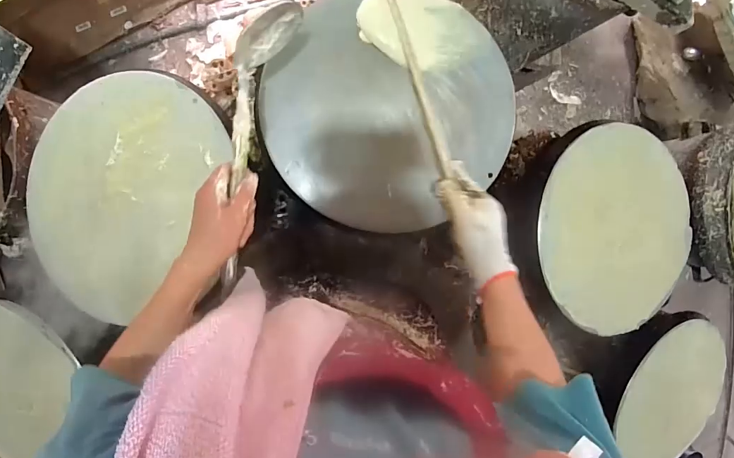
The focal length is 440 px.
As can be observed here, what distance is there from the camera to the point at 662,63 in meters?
1.28

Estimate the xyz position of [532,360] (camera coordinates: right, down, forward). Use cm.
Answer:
(18.9, 15.4, 46.1)

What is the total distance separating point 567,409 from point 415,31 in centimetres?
53.8

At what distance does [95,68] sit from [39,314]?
40.83 inches

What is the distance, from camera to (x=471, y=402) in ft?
1.09

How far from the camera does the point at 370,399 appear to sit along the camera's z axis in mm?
279

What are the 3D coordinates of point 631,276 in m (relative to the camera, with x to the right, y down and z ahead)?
(0.478, 0.092, 0.681)

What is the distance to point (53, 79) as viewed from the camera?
116.7 centimetres

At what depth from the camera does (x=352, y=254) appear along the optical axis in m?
1.37

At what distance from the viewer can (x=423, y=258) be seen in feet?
4.66

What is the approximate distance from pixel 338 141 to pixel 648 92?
140.2 cm

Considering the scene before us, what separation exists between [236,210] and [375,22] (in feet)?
1.17

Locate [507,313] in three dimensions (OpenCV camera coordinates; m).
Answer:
(0.167, 0.102, 0.493)

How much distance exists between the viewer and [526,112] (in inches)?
55.59

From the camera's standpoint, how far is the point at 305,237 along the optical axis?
1.34m

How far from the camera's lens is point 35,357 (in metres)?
0.55
